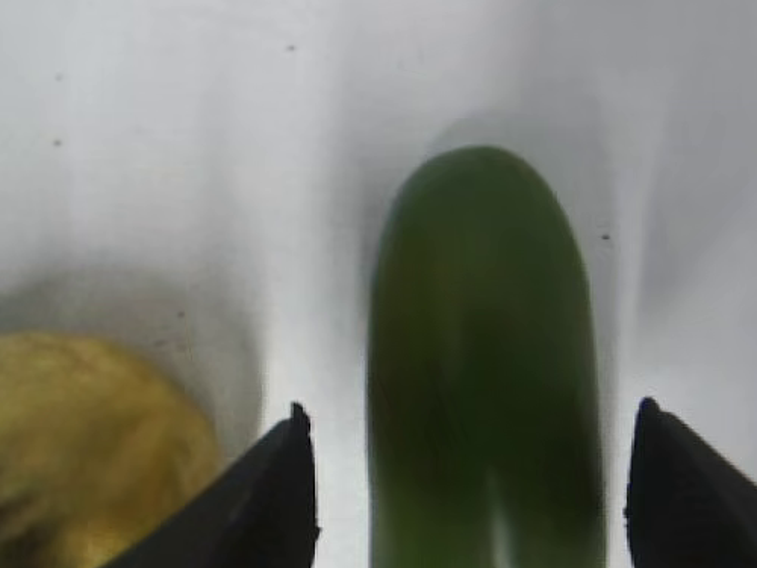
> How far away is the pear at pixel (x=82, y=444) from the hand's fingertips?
0.064 metres
